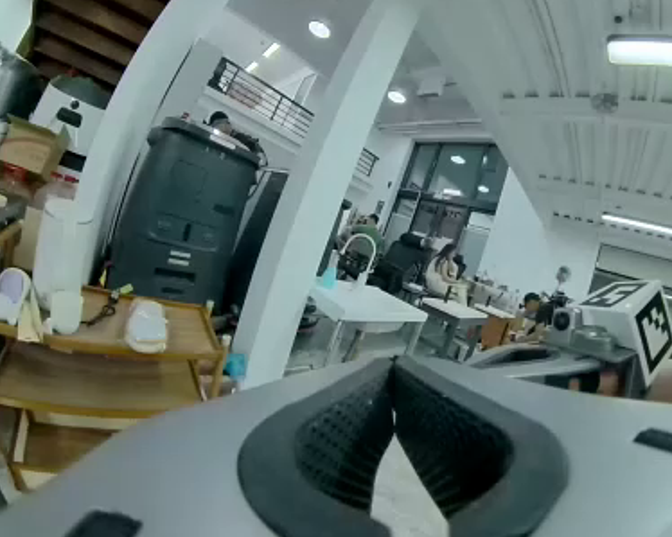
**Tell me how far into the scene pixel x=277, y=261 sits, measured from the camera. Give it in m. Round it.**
1.3

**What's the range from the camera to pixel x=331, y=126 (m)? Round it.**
1.2

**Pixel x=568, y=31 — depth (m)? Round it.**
1.0

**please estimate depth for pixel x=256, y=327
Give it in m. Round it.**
1.3

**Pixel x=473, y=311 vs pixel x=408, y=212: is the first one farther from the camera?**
no

